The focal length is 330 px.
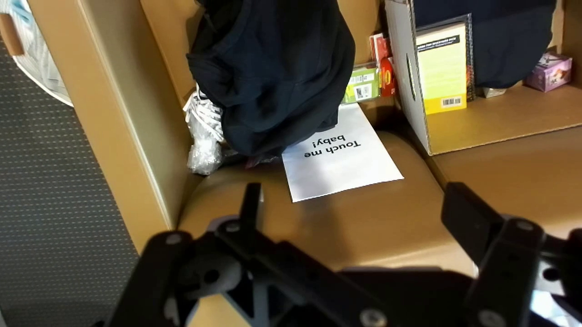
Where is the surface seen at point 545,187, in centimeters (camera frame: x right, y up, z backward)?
(45.4, -4.2, -60.1)

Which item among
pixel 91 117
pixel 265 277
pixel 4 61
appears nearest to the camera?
pixel 265 277

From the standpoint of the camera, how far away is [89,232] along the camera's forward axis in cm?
149.8

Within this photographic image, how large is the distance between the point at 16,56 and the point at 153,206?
2.284 ft

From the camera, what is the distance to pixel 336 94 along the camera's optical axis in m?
0.735

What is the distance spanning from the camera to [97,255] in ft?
5.039

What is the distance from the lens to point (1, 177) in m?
1.416

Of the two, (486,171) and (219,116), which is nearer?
(486,171)

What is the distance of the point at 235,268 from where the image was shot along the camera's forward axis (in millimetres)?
112

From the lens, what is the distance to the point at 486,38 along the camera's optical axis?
29.74 inches

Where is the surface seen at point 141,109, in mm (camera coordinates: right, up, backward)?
(-322, 116, -708)

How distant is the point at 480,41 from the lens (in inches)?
29.93

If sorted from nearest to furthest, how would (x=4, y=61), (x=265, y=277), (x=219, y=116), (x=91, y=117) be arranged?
(x=265, y=277) < (x=91, y=117) < (x=219, y=116) < (x=4, y=61)

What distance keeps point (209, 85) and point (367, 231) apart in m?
0.429

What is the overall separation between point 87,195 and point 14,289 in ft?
2.171

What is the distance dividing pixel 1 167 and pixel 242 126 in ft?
4.264

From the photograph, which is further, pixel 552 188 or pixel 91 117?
pixel 91 117

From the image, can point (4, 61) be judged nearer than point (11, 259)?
Yes

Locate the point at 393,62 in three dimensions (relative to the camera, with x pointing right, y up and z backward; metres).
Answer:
(0.252, 0.253, -0.832)

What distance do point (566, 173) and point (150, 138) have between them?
818 mm

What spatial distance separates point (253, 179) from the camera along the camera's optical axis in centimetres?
79.6

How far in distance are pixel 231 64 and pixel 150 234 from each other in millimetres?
410

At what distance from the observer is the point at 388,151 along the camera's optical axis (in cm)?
75.2
